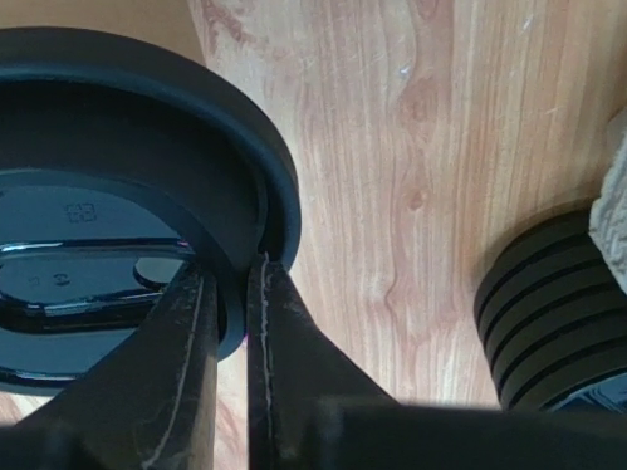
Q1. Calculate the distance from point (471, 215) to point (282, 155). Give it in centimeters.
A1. 19.8 centimeters

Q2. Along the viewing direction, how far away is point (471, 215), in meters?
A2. 0.325 meters

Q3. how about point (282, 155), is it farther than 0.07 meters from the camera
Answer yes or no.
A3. yes

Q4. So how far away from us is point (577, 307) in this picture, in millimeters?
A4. 296 millimeters

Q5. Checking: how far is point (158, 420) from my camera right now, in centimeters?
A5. 7.4 centimeters

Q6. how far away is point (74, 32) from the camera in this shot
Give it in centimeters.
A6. 11.9 centimeters

